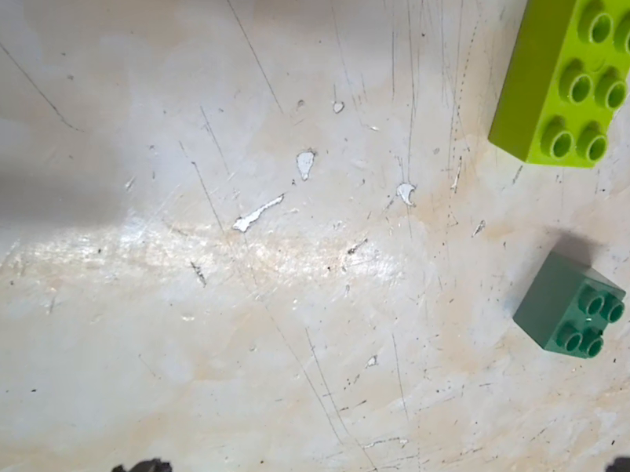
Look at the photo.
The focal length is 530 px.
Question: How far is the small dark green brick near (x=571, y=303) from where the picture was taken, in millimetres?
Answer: 200 mm

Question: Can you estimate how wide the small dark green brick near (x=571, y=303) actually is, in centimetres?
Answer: 3.4 cm

